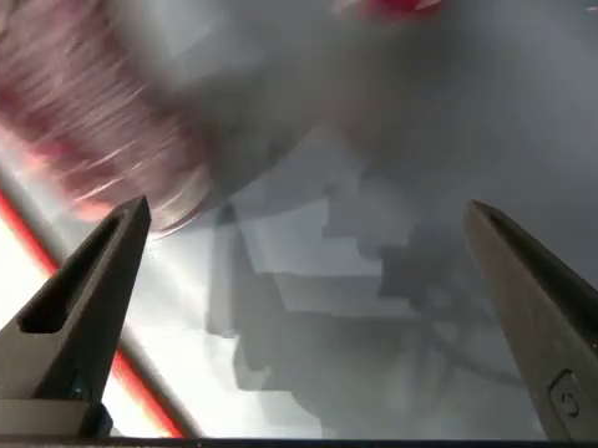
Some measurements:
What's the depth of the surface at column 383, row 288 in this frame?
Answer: Estimated at 21.0 cm.
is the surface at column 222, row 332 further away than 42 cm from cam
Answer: no
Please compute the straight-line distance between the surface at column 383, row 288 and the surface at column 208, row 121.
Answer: 12.9 cm or so.
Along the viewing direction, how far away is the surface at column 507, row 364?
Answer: It's about 20.6 cm away.
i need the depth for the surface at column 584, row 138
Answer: About 23.4 cm.
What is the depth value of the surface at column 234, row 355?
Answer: I'd estimate 19.5 cm.
